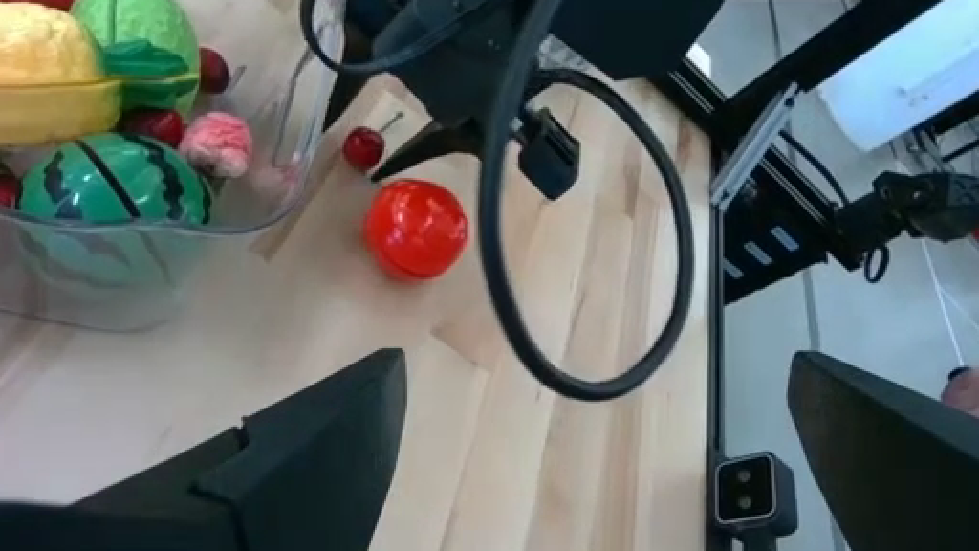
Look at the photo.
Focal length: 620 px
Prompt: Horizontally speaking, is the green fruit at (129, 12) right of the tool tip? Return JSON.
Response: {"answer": false}

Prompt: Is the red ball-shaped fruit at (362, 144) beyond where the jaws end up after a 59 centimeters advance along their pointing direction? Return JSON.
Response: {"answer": false}

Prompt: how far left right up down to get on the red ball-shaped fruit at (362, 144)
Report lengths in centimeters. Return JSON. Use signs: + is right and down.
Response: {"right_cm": -11.4, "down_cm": -0.2}

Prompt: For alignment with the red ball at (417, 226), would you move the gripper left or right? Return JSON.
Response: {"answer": "left"}

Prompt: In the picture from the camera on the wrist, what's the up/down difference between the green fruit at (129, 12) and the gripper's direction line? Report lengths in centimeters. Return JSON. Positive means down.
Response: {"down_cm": -6.7}

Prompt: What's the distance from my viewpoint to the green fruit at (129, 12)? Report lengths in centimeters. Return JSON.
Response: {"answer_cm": 22.7}

